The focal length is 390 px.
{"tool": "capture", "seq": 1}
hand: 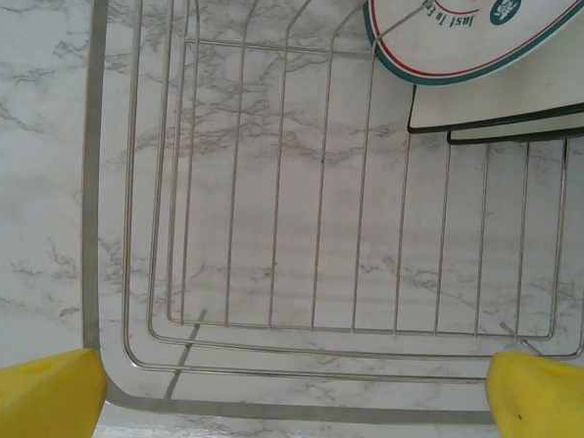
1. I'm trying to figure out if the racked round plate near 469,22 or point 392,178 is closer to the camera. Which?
the racked round plate near 469,22
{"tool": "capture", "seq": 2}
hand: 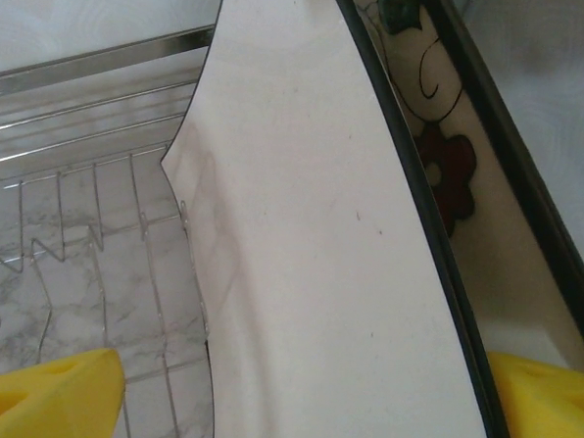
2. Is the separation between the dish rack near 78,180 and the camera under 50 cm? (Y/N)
Y
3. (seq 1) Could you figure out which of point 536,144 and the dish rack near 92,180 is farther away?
point 536,144
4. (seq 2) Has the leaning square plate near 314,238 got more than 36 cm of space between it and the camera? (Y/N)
N
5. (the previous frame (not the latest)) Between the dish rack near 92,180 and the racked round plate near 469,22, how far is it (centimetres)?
approx. 22.0 cm
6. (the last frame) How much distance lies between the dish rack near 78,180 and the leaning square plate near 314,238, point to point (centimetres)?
approx. 27.2 cm
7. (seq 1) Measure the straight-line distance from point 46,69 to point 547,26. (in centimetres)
approx. 31.6 cm
